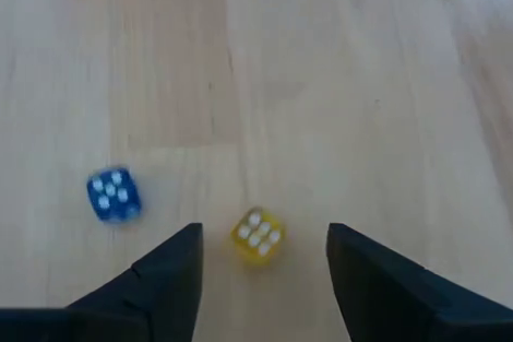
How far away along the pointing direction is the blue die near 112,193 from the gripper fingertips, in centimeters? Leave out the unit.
0.7
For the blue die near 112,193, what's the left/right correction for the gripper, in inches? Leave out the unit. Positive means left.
+1.8
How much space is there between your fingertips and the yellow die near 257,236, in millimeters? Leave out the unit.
4
